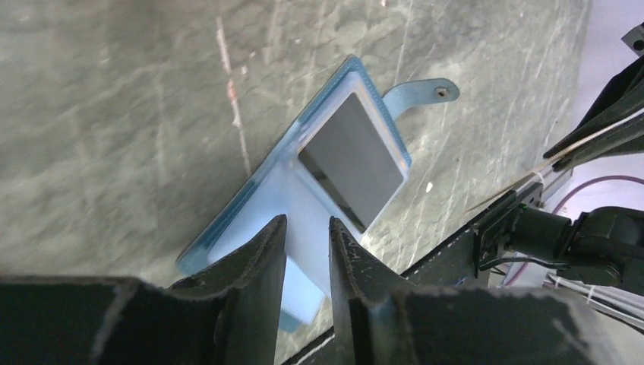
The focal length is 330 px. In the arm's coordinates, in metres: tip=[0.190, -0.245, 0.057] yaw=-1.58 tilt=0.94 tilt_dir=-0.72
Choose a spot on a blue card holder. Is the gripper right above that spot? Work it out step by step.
Blue card holder: at (332, 171)
Spot straight below the gripper: (260, 203)
Error right in the image: about 0.046 m
Error up in the image: about 0.013 m
Image right, in the arm's axes = (cos(yaw), sin(yaw)) = (cos(-1.58), sin(-1.58)) = (-0.009, -1.000)
Image up, in the arm's axes = (-sin(yaw), cos(yaw)) = (1.000, -0.009)
Move = error right * image right + error up * image up = 0.046 * (-0.009, -1.000) + 0.013 * (1.000, -0.009) = (0.013, -0.046) m
Target = tip + move = (0.190, -0.245) + (0.013, -0.046) = (0.203, -0.291) m
Distance to move = sqrt(0.013^2 + (-0.046)^2) = 0.048 m
Lined up (within 0.02 m)? 0.048 >= 0.02, so no
